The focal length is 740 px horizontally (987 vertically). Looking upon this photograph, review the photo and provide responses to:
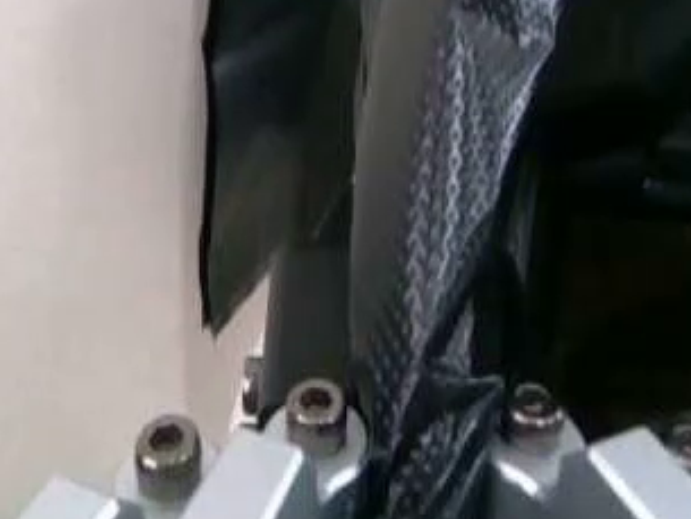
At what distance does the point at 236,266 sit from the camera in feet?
1.201

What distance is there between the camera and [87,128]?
1.236 feet

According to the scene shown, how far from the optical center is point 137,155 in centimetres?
39.4

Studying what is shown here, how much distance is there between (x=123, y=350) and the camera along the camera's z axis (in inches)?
17.42

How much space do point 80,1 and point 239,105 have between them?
0.095m

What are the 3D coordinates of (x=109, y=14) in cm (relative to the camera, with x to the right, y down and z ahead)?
(-11.8, -9.2, 35.8)

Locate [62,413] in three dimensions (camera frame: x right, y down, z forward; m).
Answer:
(-0.175, 0.071, 0.446)

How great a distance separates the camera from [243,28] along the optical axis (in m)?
0.315

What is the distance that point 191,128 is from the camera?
39.9 centimetres

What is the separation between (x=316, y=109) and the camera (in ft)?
1.258

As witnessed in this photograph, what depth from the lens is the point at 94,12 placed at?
35.4 cm

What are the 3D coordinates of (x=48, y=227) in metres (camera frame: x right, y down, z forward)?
(-0.162, -0.013, 0.392)

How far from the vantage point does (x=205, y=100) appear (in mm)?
396
